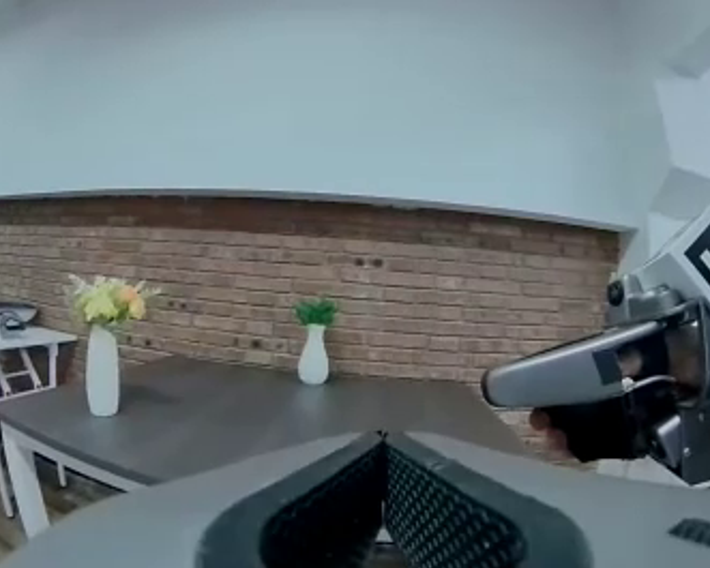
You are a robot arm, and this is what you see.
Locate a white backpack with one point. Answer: not found
